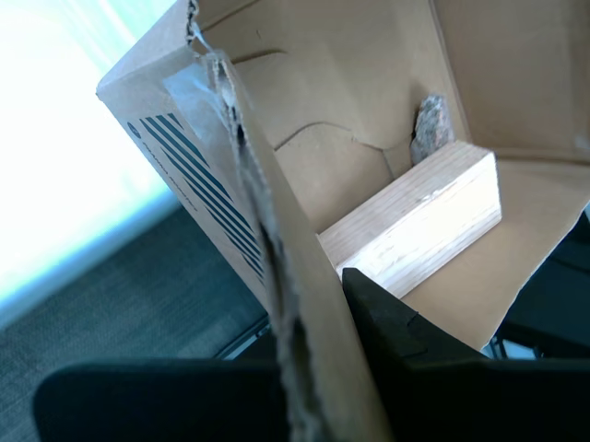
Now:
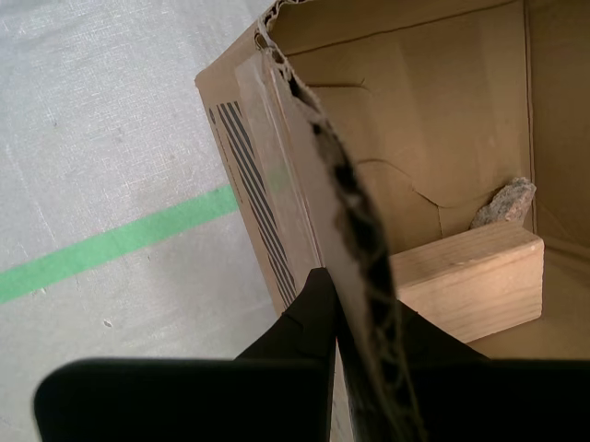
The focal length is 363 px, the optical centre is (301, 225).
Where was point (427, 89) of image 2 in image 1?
[345, 45]
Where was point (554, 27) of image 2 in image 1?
out of view
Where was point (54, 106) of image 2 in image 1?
out of view
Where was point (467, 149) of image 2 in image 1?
[396, 92]
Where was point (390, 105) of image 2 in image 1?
[318, 68]
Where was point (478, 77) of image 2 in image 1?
[384, 24]
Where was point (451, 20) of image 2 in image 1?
out of view
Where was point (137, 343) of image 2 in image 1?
hidden
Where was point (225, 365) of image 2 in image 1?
on the gripper
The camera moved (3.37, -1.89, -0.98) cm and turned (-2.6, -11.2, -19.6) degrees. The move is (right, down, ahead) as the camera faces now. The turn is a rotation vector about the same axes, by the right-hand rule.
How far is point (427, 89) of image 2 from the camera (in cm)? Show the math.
Same point in image 1: (345, 45)
Lens distortion: small
Without the rotation = (345, 45) rotated by (2.6, 11.2, 19.6) degrees = (488, 53)
Shift in x = 488 − 427 = 61 px
Pixels from centre = 488 − 301 = 187 px
Depth = (focal length × move right − pixels from centre × move ahead) / shift = (363 × 3.37 − 187 × (-0.98)) / 61 = (1223.31 − (-183.26)) / 61 = 1406.57 / 61 = 23.1 cm
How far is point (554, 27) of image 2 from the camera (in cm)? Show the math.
Same point in image 1: out of view, so can't triangulate
Estimated depth ≈ 21.6 cm
